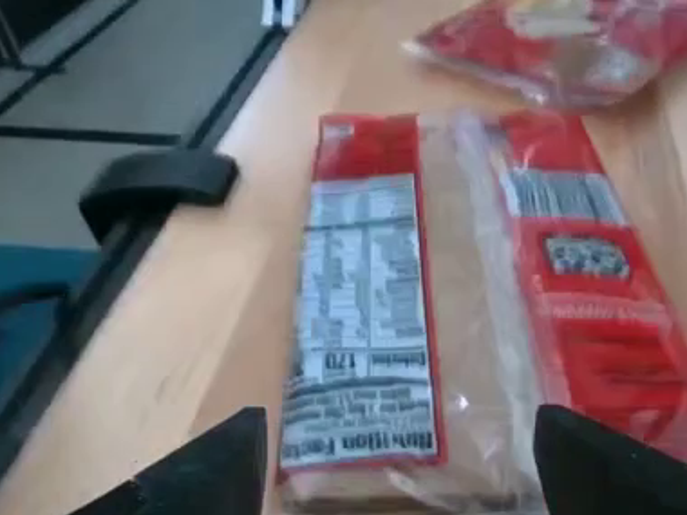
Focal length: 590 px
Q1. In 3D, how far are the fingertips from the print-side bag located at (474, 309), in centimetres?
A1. 5.9

